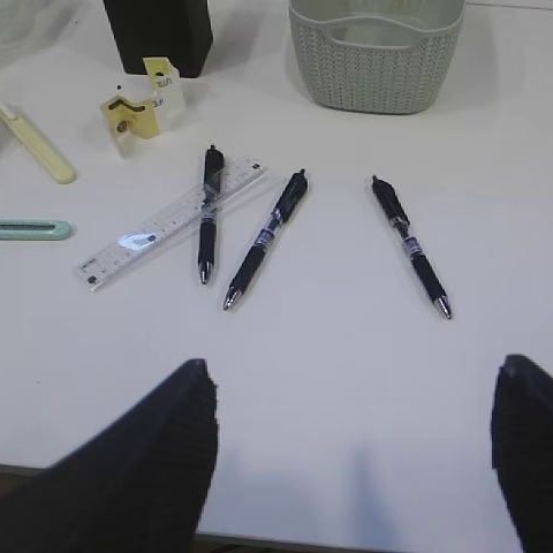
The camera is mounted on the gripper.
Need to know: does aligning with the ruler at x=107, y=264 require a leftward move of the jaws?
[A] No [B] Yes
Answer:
[B]
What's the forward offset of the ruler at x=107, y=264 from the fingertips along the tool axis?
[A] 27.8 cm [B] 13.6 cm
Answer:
[A]
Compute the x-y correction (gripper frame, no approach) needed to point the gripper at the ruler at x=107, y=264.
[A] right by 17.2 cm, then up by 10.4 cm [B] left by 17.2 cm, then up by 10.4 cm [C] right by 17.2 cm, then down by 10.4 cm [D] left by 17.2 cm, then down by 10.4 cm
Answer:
[D]
